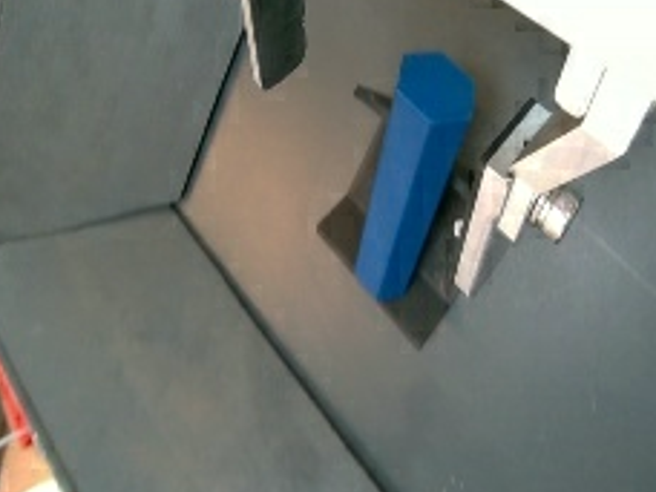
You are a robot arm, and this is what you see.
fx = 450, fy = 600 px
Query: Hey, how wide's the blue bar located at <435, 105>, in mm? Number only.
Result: 44
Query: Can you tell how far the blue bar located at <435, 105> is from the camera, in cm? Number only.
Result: 25.5
